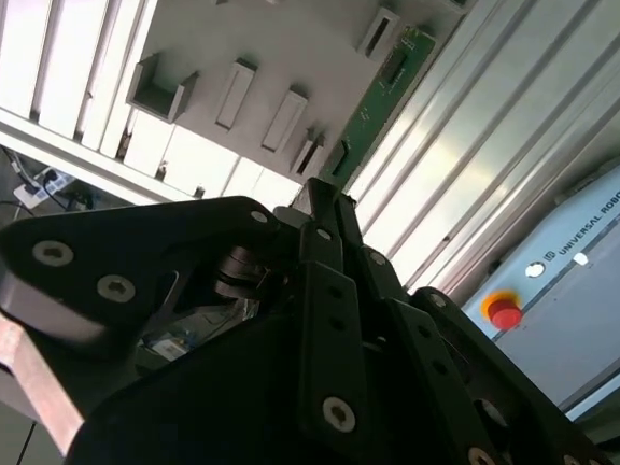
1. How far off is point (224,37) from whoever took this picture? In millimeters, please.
328 millimeters
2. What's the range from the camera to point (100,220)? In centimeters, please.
9 centimeters
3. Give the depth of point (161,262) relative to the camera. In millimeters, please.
88 millimeters
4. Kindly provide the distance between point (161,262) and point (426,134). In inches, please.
13 inches
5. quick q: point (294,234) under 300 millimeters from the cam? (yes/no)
yes
